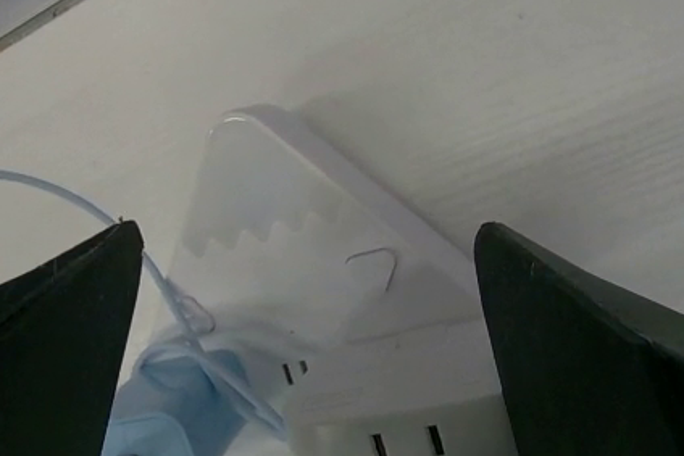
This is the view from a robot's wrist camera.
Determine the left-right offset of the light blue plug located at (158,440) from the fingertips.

0.040 meters left

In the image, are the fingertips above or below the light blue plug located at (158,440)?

above

